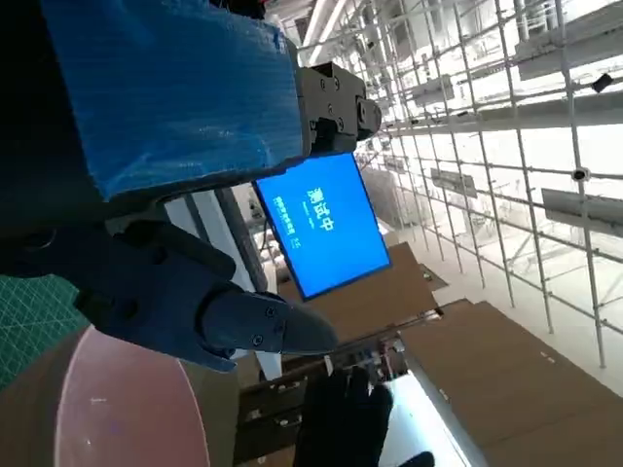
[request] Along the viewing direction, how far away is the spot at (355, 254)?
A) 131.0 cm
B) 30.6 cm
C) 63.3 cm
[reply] A) 131.0 cm
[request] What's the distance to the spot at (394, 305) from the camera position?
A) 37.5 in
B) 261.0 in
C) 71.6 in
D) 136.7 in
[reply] D) 136.7 in
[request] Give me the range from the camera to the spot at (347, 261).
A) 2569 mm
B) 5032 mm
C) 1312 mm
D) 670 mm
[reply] C) 1312 mm
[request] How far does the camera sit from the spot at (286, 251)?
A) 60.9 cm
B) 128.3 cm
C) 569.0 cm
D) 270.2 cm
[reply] B) 128.3 cm
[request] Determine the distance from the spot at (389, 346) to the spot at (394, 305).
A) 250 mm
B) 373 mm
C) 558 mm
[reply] B) 373 mm
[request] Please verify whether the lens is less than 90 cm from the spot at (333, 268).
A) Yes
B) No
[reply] B) No
